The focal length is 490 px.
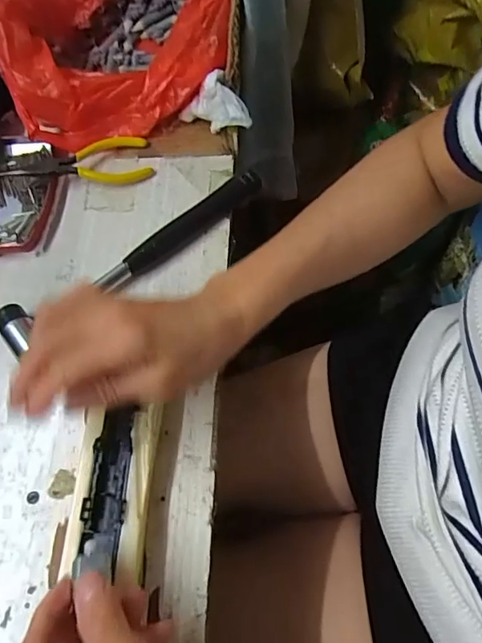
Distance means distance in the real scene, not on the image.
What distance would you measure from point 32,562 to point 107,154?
32.7cm

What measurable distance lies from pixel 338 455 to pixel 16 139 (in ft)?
1.37

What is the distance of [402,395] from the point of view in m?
0.39

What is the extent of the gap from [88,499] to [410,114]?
23.31 inches

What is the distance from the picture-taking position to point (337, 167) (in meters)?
0.65

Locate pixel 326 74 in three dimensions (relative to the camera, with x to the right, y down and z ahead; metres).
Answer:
(0.101, -0.294, 0.568)

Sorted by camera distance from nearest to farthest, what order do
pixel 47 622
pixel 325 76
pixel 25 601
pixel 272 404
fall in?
pixel 47 622 < pixel 25 601 < pixel 272 404 < pixel 325 76

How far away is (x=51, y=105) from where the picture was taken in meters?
0.41

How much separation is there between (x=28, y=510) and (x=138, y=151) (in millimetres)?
304

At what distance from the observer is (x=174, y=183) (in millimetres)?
427

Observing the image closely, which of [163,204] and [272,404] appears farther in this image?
[272,404]

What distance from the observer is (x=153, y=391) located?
0.892ft

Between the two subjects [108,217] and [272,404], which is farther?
[272,404]

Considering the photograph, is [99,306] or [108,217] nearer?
[99,306]

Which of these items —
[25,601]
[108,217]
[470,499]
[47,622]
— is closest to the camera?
[47,622]

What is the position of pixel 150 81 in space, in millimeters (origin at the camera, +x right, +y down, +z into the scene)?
(-79, -209, 411)

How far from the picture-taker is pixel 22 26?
1.350ft

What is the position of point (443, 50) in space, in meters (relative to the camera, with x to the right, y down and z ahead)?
(0.224, -0.300, 0.531)

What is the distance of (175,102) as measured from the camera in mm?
427

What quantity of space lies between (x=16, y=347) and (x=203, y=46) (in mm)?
306

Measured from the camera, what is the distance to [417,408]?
1.191 ft

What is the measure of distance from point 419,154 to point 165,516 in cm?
28.8

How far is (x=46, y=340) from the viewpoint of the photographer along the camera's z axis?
26.4cm
